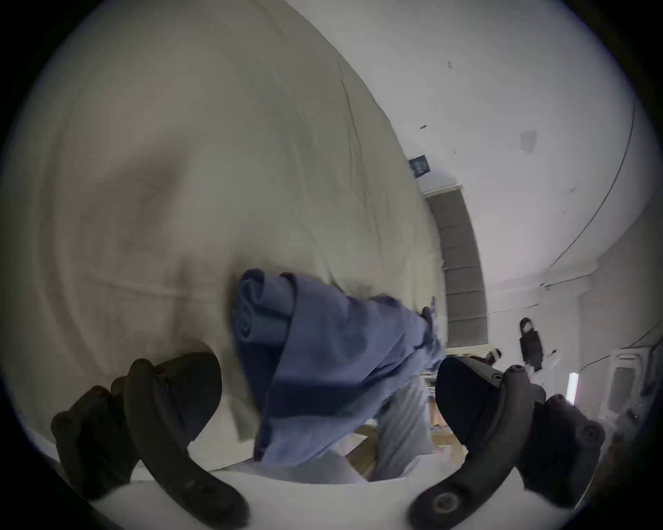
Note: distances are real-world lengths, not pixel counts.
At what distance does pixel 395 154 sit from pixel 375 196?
0.470m

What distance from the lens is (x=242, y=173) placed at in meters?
0.116

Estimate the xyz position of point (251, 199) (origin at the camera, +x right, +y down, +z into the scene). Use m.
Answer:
(-0.054, -0.045, 0.121)

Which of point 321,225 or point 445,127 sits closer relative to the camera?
point 321,225

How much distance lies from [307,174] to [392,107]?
1.062m

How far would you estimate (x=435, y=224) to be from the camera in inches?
48.93

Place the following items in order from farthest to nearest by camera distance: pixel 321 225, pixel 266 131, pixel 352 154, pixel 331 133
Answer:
pixel 352 154 > pixel 331 133 > pixel 321 225 > pixel 266 131

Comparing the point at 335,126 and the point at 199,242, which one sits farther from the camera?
the point at 335,126

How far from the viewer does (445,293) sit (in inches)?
41.56

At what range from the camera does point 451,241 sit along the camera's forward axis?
3.760 ft

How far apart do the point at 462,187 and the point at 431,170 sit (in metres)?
0.310

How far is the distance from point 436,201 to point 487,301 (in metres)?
0.812

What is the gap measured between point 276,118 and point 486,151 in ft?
4.962

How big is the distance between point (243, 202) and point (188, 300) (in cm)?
7.0

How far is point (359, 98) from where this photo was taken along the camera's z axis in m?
0.431

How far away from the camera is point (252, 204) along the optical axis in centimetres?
12.2

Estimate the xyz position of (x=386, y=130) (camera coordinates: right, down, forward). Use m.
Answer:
(0.216, -0.532, 0.635)

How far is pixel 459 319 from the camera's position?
969mm

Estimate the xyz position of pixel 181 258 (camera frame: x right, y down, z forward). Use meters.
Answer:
(-0.077, -0.004, 0.081)

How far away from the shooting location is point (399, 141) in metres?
1.021

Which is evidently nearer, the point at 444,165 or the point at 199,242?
the point at 199,242

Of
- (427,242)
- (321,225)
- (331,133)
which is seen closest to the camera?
(321,225)

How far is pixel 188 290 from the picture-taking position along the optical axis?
3.25 inches
